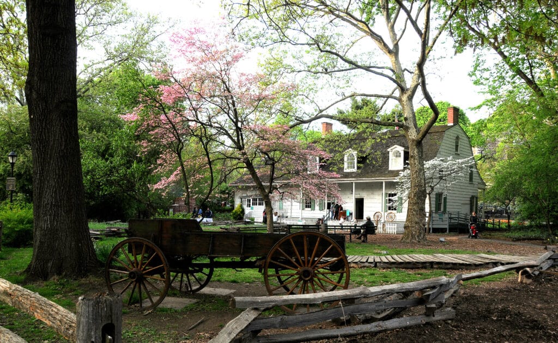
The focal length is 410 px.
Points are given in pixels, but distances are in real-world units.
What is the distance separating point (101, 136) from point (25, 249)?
13308 millimetres

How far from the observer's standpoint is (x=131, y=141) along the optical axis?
2480 centimetres

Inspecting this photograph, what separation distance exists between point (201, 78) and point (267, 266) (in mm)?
11606

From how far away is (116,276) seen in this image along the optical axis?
856 centimetres

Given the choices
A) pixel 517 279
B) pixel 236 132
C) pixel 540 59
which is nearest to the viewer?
pixel 517 279

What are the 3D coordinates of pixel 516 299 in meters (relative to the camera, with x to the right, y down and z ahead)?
(4.28, 2.30, 7.47)

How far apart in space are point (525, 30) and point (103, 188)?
21519mm

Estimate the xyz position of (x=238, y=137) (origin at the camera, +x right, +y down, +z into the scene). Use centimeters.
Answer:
(-155, -132, 1606)

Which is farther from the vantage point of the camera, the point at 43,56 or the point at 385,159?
the point at 385,159

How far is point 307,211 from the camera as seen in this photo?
113ft

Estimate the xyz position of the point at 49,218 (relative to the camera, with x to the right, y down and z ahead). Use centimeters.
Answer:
(-440, 89, 793)

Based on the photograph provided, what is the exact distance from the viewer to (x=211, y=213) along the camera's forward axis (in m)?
35.3

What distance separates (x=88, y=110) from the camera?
95.0 ft

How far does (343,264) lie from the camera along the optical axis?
634 centimetres

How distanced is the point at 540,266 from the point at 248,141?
445 inches

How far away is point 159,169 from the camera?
20266 millimetres

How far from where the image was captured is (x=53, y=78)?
319 inches

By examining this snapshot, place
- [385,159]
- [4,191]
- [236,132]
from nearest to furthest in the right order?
[236,132], [4,191], [385,159]

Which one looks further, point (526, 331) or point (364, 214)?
point (364, 214)

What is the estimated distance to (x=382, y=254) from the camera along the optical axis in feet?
46.3

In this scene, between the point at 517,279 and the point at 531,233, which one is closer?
the point at 517,279

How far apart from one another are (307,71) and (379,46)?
4237 millimetres

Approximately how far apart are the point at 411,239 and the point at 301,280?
14881 millimetres
